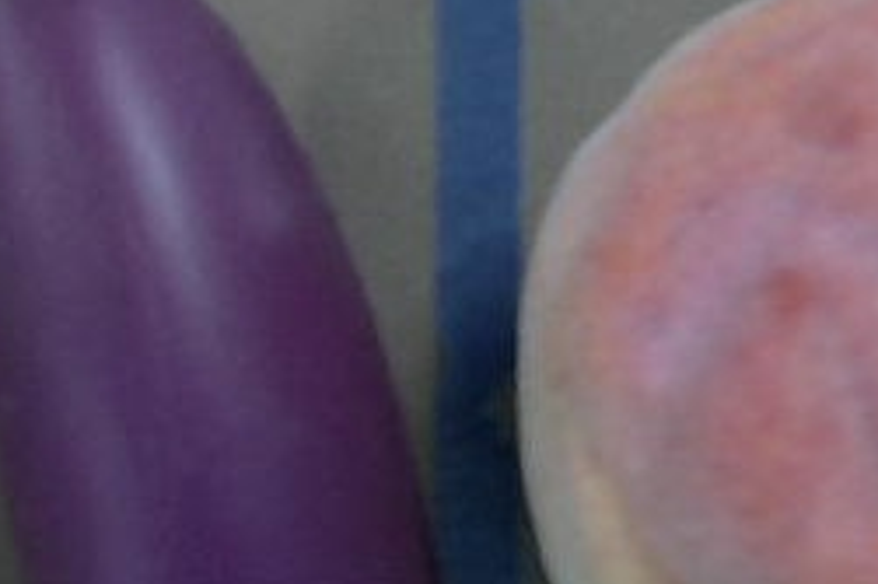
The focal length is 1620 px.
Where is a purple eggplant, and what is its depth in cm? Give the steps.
Position in the image: (166, 323)
Opposite edges: (17, 548), (417, 480)
Size in the image = sqrt((417 - 17)**2 + (548 - 480)**2) = 406 px
True size ~ 3.9 cm
Depth = focal length * true size / size in the image = 1620 * 3.9 / 406 = 15.6 cm
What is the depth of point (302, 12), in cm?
18.6
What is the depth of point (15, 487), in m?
0.158
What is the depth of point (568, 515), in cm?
13.8
